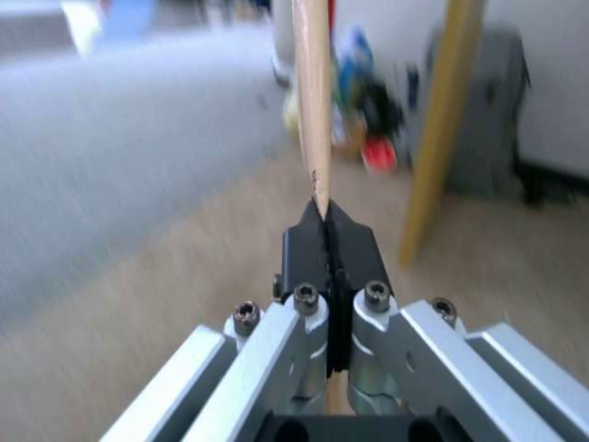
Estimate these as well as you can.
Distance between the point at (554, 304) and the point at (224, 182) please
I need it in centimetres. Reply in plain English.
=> Straight-line distance, the point at (554, 304) to the point at (224, 182): 96.2 cm.
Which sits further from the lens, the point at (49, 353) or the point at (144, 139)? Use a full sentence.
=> From the camera's viewpoint, the farther of the point at (144, 139) and the point at (49, 353) is the point at (144, 139).
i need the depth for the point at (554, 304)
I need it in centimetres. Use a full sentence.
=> The point at (554, 304) sits 67.4 cm from the camera.
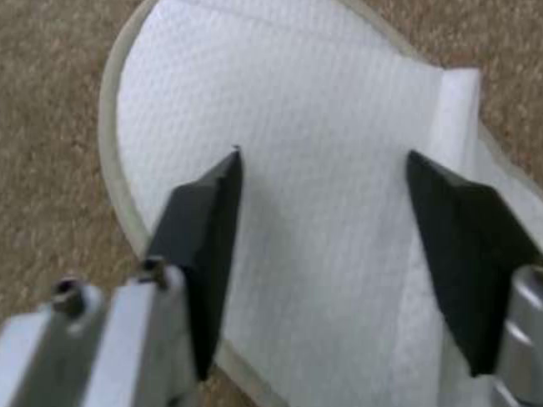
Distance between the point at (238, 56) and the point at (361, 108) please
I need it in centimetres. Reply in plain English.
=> Straight-line distance, the point at (238, 56) to the point at (361, 108): 4.9 cm.
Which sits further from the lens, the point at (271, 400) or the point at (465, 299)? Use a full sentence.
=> From the camera's viewpoint, the farther of the point at (465, 299) and the point at (271, 400) is the point at (271, 400).
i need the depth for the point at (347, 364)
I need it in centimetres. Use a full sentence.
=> The point at (347, 364) sits 12.7 cm from the camera.
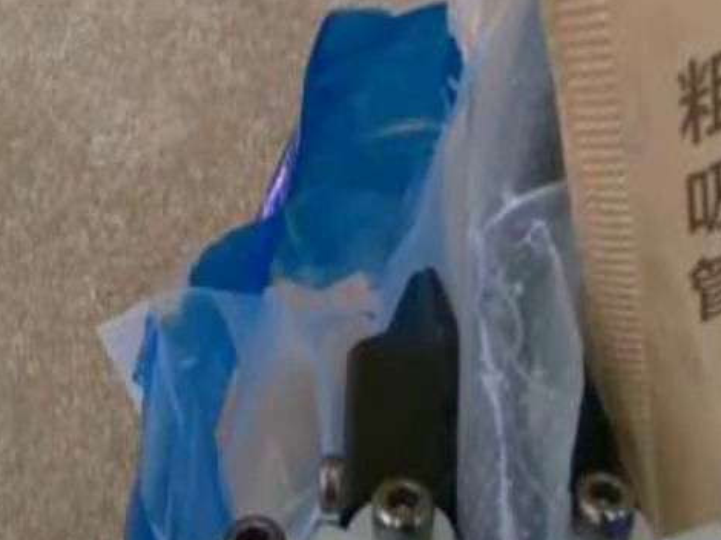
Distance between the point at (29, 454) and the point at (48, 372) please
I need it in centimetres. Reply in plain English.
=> Straight-line distance, the point at (29, 454) to the point at (48, 372): 3.2 cm.
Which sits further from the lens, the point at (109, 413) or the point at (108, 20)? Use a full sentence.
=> From the camera's viewpoint, the farther of the point at (108, 20) and the point at (109, 413) is the point at (108, 20).
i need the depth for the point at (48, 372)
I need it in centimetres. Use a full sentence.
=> The point at (48, 372) sits 36.4 cm from the camera.
